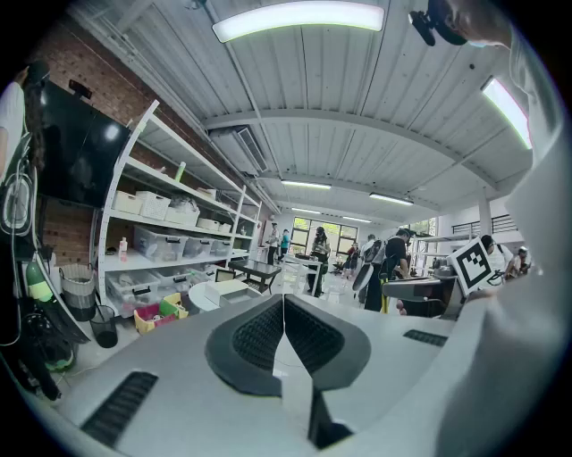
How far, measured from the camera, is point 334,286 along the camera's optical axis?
3723mm

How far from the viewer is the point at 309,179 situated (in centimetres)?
334.8

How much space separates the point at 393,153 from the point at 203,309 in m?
3.190

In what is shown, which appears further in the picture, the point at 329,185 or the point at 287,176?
the point at 287,176

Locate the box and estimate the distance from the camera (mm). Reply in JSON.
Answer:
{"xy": [221, 289], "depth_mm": 702}

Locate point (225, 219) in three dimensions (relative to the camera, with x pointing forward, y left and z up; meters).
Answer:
(3.066, 1.356, 0.271)

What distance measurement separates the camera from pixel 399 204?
136.14 inches

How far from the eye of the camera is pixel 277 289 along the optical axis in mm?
2892

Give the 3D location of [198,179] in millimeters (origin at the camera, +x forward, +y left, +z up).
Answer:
(2073, 1470, 891)

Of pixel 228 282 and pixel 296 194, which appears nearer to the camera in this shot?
pixel 228 282

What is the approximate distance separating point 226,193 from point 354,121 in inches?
104.48

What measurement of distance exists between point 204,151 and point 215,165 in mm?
405

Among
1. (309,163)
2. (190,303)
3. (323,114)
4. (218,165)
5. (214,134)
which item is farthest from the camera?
(309,163)

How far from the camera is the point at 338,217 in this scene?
5.251 metres

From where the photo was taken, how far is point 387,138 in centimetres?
157.1

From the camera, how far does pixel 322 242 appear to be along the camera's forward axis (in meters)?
3.089

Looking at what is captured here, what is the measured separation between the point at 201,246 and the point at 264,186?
3422mm

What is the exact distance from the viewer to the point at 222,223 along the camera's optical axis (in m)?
2.099
